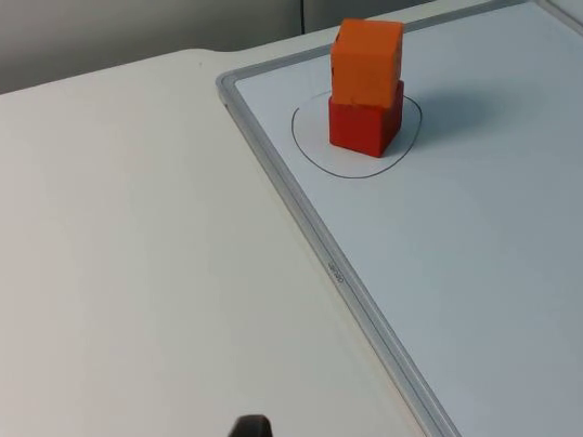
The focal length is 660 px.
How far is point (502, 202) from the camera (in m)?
0.548
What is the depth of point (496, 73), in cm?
67.2
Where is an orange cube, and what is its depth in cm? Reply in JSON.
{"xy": [366, 49], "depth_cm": 52.5}
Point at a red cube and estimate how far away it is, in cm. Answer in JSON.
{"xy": [361, 129], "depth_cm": 57.6}
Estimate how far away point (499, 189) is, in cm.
55.8
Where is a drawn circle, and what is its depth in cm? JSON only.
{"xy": [341, 162], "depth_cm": 59.2}
